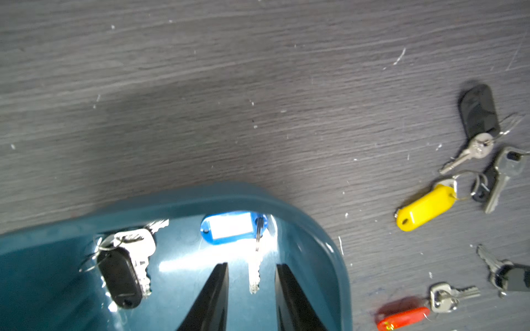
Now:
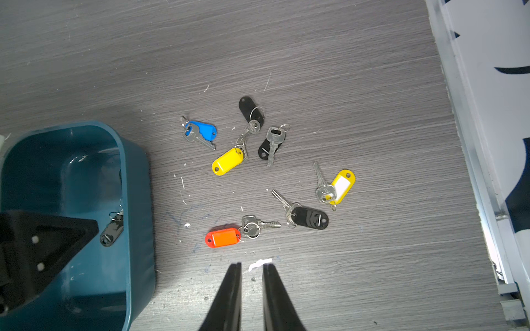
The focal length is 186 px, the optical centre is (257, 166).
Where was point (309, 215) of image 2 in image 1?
[523, 277]
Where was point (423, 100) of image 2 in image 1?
out of view
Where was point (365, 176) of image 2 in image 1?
out of view
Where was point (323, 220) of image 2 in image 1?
out of view
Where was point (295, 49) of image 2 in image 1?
out of view
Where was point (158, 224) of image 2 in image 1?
hidden
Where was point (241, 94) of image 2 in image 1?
[465, 76]
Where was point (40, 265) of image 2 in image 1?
moved
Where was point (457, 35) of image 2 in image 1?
out of view
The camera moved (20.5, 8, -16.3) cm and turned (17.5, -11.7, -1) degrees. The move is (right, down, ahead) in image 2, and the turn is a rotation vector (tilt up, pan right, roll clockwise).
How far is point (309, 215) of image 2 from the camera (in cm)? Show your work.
Match in image 1: (523, 277)
Lens distortion: small, but non-square pixels can throw off triangulation
Depth ≈ 24.7 cm
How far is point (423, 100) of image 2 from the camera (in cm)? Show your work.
Match in image 1: out of view, so can't triangulate
Depth ≈ 25.3 cm
